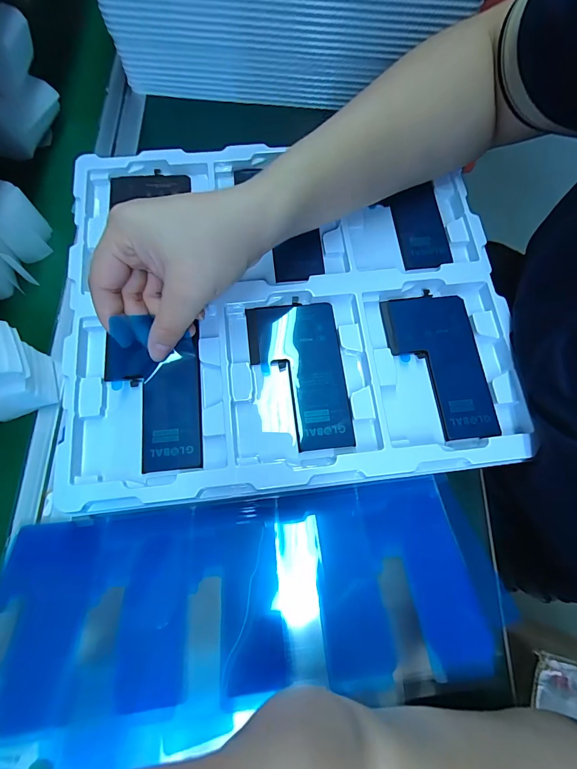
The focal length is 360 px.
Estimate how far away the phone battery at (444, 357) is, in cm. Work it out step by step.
Edge pixels: (418, 297), (460, 440)
Physical size ≈ 10.8 cm
Size in the image = sqrt((460 - 418)^2 + (440 - 297)^2) = 149 px
Depth = focal length * physical size / size in the image = 360 * 10.8 / 149 = 26.1 cm
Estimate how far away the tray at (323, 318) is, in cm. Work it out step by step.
Edge pixels: (63, 348), (511, 351)
Physical size ≈ 33.6 cm
Size in the image = sqrt((511 - 63)^2 + (351 - 348)^2) = 448 px
Depth = focal length * physical size / size in the image = 360 * 33.6 / 448 = 27.0 cm
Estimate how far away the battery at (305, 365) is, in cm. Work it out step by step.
Edge pixels: (289, 305), (310, 452)
Physical size ≈ 10.5 cm
Size in the image = sqrt((310 - 289)^2 + (452 - 305)^2) = 148 px
Depth = focal length * physical size / size in the image = 360 * 10.5 / 148 = 25.5 cm
